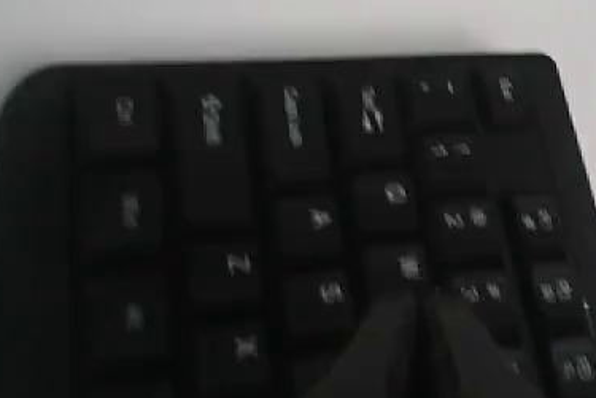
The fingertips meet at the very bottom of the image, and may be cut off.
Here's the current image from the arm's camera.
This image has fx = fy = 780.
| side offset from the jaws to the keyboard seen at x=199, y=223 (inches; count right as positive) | -2 |
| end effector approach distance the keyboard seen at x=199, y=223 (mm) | 56 |
